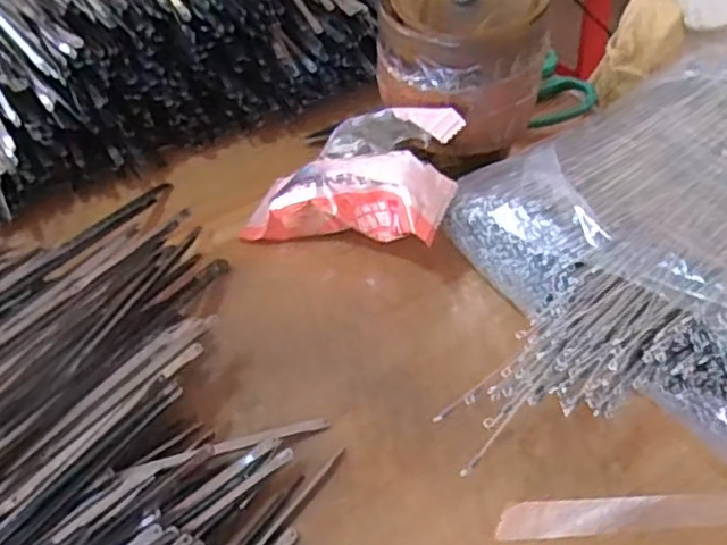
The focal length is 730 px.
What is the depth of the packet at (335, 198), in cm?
37.4
